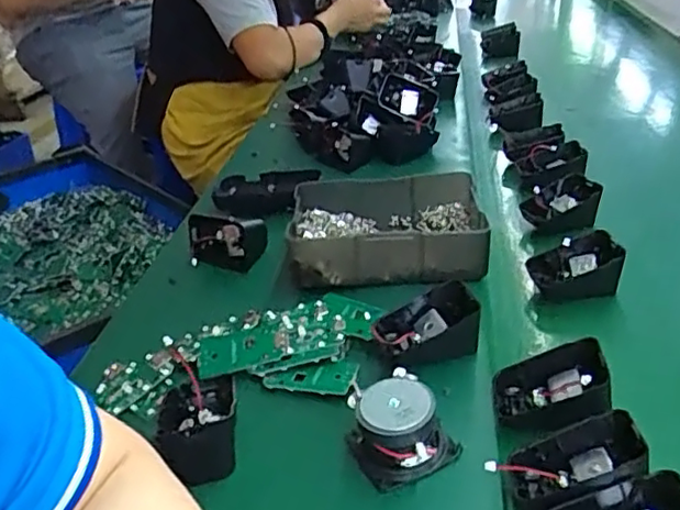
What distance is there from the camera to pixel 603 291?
1.616 ft

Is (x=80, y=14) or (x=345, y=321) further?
(x=80, y=14)

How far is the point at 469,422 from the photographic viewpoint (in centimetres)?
40.8

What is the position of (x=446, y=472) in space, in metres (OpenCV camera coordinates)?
(0.059, 0.119, 0.363)

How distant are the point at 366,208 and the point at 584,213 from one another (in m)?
0.198

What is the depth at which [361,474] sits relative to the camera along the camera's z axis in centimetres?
37.0

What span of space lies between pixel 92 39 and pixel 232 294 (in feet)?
4.800

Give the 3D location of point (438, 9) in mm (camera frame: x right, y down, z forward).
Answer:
(238, -591, 1547)

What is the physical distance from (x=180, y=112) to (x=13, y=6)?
0.739m

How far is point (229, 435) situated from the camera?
0.406 metres

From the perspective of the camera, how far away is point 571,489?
31.8cm

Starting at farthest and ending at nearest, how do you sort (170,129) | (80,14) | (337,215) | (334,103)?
(80,14), (170,129), (334,103), (337,215)

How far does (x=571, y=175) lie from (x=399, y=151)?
0.213 meters

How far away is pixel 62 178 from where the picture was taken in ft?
4.410

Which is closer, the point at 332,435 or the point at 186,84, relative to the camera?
the point at 332,435

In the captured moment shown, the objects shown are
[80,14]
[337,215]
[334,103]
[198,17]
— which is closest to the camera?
[337,215]

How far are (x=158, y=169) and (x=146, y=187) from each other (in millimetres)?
562

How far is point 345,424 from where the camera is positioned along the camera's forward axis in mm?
404

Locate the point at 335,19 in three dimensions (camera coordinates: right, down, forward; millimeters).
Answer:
(-9, -512, 1414)

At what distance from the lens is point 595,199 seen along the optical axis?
0.574 meters

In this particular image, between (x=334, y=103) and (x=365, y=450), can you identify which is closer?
(x=365, y=450)

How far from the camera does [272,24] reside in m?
1.127

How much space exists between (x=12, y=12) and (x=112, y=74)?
0.277 metres
